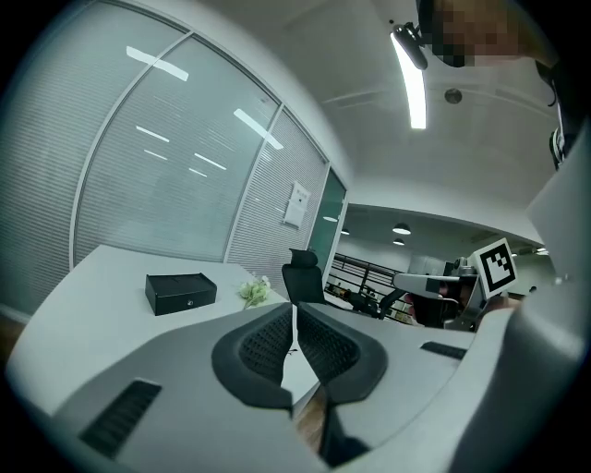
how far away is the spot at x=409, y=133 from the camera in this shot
around 198.1 centimetres

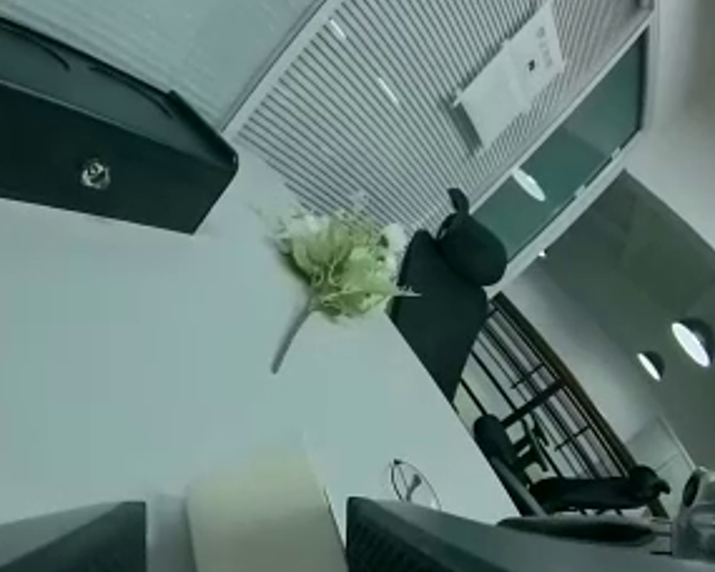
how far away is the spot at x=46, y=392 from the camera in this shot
around 11.5 centimetres

